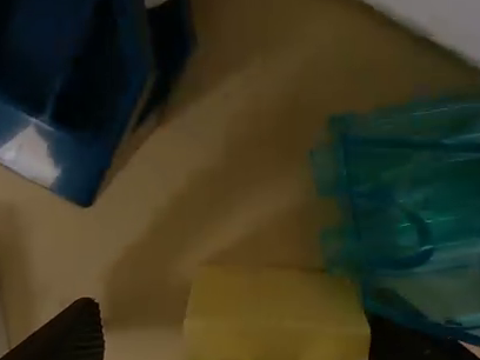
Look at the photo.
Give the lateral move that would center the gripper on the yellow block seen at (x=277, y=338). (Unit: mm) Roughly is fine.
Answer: 7 mm right.
